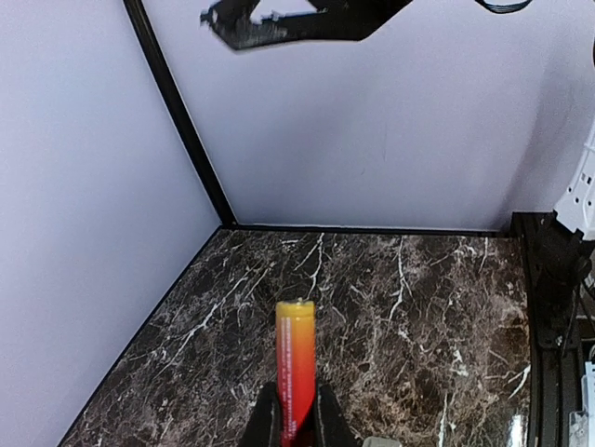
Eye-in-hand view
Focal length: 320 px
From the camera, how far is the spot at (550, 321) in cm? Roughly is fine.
Approx. 34 cm.
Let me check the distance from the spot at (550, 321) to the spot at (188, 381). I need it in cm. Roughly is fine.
Approx. 58 cm.
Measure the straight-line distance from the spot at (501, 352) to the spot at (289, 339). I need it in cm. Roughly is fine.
Approx. 43 cm.
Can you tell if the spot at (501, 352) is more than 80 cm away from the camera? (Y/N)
N.
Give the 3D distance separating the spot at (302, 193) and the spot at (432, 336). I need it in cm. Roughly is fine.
Approx. 44 cm.
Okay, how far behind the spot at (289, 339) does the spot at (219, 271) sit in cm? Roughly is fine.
Approx. 61 cm.
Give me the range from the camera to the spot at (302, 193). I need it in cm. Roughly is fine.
Approx. 75 cm.
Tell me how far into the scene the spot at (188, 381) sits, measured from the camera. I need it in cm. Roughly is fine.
Approx. 48 cm.
